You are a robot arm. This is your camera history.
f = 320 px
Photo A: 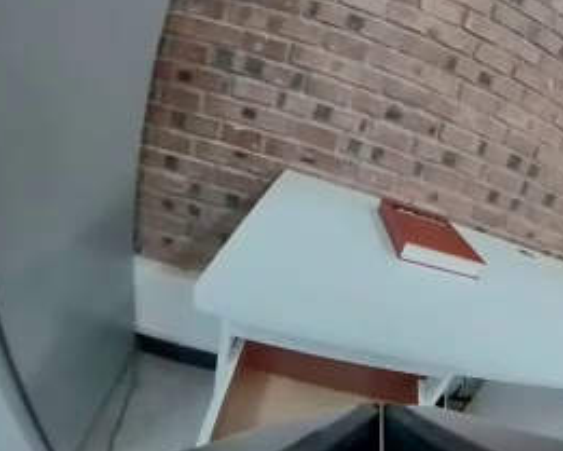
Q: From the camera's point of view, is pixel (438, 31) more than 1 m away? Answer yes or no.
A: No.
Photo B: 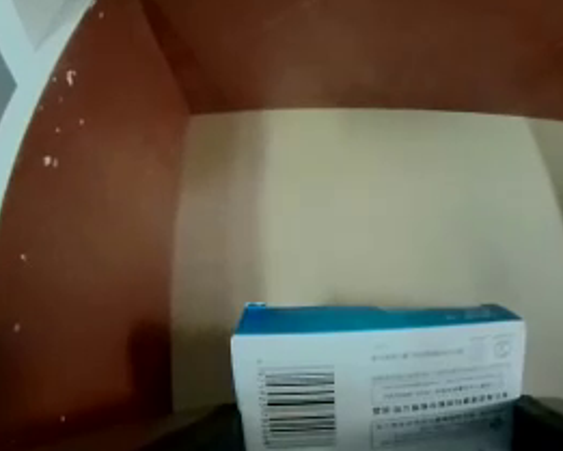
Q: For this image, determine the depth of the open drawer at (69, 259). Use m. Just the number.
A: 0.106
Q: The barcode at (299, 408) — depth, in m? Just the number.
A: 0.090
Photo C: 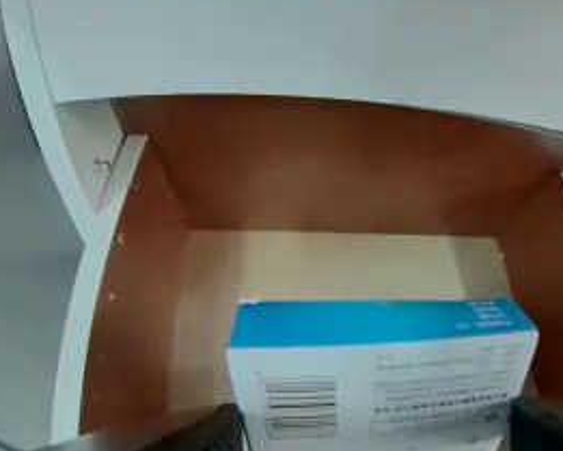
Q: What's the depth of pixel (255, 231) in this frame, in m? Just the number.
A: 0.277
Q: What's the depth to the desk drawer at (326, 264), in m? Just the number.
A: 0.262
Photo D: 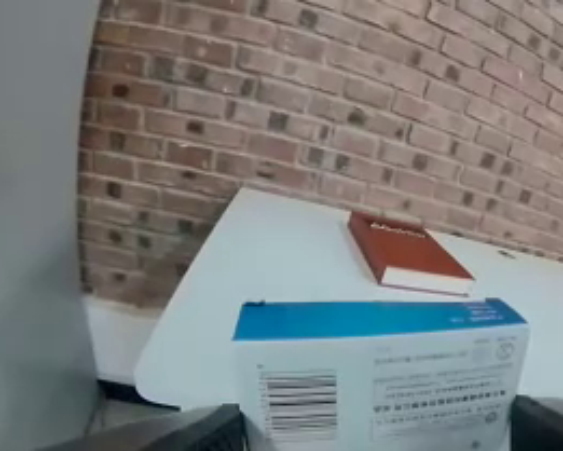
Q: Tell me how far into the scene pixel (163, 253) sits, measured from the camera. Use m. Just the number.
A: 0.874
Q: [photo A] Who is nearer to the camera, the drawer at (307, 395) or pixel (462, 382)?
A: drawer at (307, 395)
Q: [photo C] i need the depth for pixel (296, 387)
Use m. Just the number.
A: 0.079
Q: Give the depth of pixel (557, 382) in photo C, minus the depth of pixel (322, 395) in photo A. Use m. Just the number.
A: -0.358
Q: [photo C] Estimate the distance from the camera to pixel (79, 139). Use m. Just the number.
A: 0.144
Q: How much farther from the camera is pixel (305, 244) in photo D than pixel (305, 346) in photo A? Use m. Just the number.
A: 0.154
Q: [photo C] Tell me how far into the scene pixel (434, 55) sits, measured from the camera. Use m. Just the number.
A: 0.106
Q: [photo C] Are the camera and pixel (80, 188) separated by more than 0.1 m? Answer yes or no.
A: Yes.
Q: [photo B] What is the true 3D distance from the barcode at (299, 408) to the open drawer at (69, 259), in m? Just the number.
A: 0.087
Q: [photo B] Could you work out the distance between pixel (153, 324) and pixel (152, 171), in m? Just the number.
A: 0.074
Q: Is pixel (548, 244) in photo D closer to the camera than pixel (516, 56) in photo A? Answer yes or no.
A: No.
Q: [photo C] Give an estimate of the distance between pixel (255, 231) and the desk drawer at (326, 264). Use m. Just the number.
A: 0.065
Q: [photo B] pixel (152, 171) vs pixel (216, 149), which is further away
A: pixel (216, 149)
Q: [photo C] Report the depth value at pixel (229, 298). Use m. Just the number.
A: 0.248
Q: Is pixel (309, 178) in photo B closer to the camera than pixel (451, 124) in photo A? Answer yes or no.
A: Yes.
